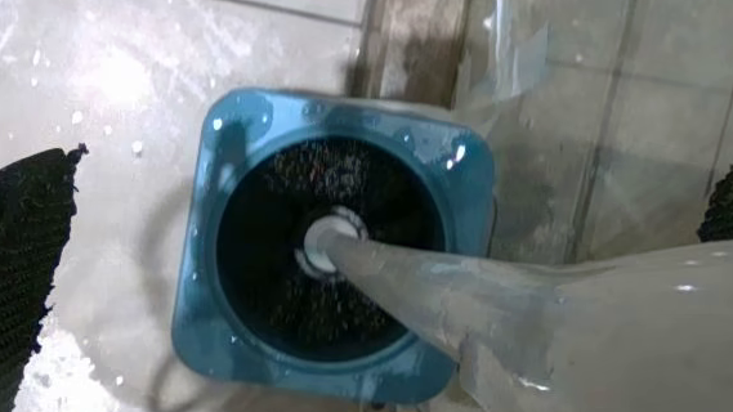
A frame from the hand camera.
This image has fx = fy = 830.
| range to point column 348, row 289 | 29.3 cm |
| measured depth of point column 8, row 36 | 42.4 cm |
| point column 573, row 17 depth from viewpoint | 42.5 cm |
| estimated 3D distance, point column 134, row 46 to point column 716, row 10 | 30.7 cm |
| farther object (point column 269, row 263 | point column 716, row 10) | point column 716, row 10 |
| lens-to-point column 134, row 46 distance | 43.6 cm |
